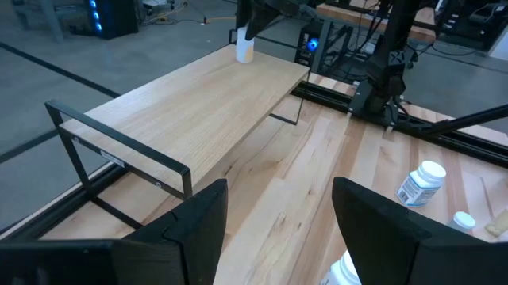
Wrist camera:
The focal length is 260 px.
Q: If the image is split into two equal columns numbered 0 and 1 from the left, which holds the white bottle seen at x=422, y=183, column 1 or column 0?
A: column 1
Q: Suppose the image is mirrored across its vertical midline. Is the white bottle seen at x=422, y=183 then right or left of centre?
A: left
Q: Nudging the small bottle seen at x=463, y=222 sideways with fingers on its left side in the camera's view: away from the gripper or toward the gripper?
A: away from the gripper
